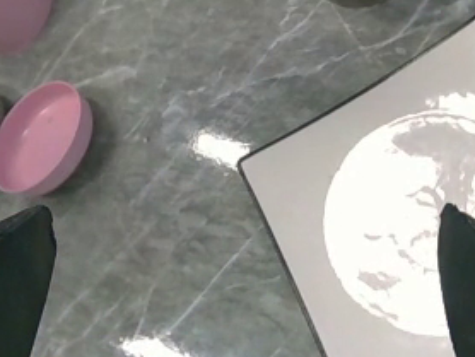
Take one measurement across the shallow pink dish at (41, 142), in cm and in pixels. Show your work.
Actual span ≈ 11.0 cm
Edges: (16, 194), (70, 85)
Span in the image = √((70 - 16)² + (194 - 85)²) = 122 px
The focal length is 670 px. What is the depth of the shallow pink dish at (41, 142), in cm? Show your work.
Distance = focal length · actual span / span in the image = 670 · 11.0 / 122 = 60.4 cm
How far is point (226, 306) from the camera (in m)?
0.51
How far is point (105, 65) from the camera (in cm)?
63.7
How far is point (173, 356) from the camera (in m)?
0.52
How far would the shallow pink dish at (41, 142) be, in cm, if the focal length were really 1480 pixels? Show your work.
Distance = focal length · actual span / span in the image = 1480 · 11.0 / 122 = 133.4 cm
